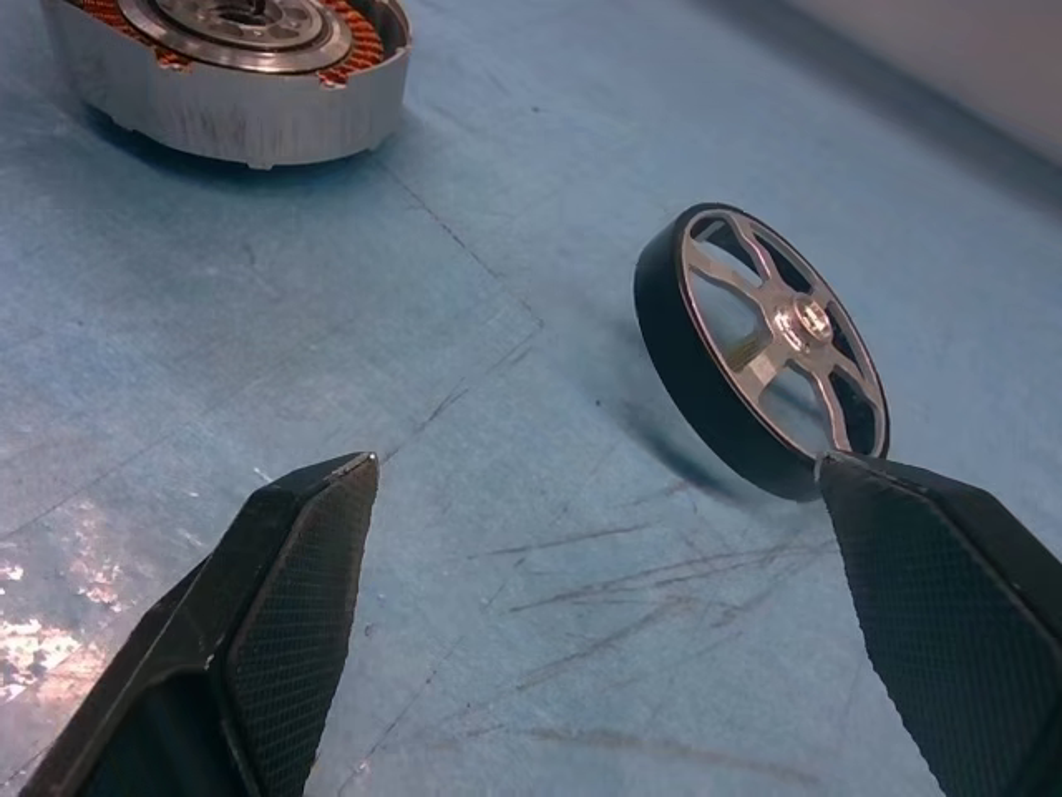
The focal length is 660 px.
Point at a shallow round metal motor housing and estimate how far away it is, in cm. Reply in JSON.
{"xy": [263, 83], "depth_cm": 15.7}
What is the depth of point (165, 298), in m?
0.148
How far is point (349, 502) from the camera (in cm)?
8.9
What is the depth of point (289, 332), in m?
0.153
